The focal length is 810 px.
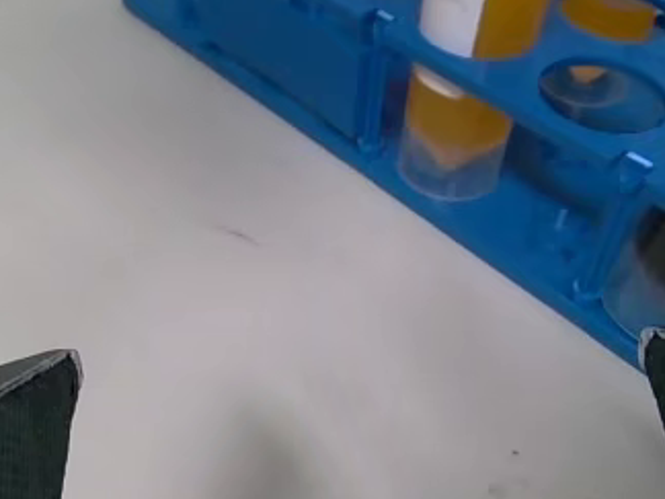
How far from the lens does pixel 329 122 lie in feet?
0.765

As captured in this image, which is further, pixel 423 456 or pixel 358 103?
pixel 358 103

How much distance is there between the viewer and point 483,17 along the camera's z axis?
0.186m

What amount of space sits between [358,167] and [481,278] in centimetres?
4.7

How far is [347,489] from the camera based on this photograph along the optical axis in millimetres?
156

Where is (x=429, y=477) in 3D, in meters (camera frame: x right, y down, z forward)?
(0.019, 0.045, 0.159)

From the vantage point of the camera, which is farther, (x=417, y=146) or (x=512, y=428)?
(x=417, y=146)

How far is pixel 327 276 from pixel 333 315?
0.013m

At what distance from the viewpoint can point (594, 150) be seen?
172 millimetres

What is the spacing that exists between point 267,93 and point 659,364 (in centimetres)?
16.4

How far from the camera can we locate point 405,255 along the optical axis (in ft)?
0.673

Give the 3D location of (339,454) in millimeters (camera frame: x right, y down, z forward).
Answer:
(1, 41, 161)

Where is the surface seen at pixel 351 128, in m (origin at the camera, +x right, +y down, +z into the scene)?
(0.005, -0.032, 0.222)

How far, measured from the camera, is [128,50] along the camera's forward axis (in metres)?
0.259

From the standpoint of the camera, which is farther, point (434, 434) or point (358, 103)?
point (358, 103)

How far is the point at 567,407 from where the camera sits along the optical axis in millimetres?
175

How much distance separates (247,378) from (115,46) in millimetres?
136

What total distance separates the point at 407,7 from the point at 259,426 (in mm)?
107

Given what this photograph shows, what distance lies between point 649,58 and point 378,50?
0.063 metres

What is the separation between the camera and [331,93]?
0.224m

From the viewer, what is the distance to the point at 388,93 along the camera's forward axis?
0.231m
